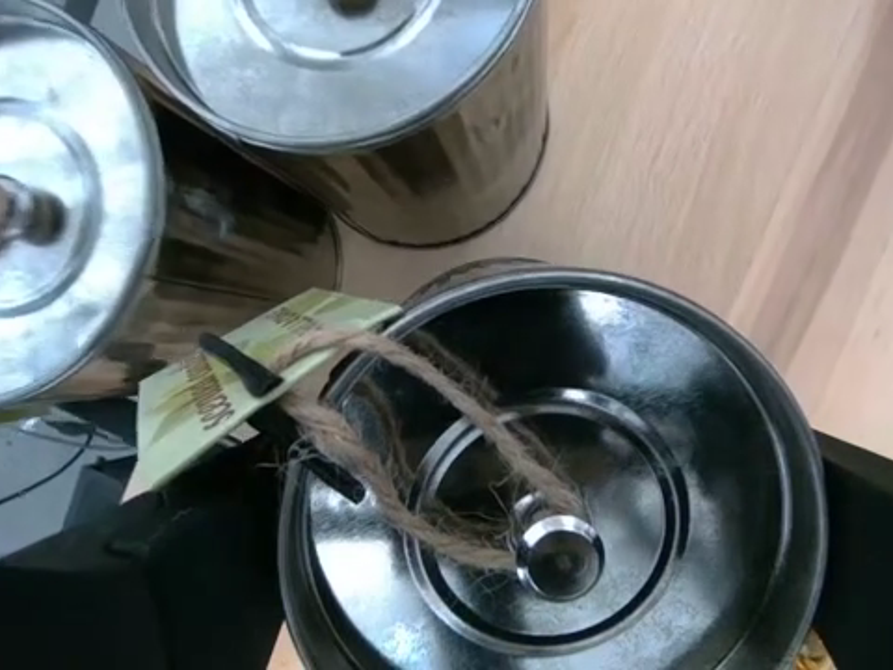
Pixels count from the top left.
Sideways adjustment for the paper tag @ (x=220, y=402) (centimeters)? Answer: 4.5 centimeters left, more or less.
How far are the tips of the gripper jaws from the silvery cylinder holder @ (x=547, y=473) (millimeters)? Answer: It's 27 millimeters.
